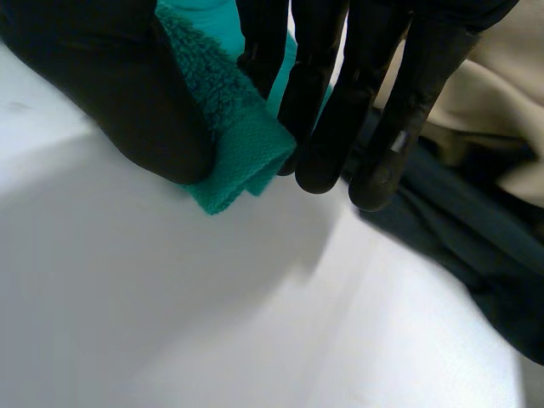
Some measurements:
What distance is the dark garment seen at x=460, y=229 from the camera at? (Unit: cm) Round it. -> Around 18 cm
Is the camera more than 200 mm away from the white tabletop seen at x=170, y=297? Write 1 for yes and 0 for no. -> 0
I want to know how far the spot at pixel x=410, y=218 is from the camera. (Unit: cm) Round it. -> Around 19 cm
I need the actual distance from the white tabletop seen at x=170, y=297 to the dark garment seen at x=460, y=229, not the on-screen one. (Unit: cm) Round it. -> Around 16 cm
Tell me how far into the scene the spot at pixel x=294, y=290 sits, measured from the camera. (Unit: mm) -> Around 140 mm
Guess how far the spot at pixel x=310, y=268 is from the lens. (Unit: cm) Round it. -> Around 15 cm
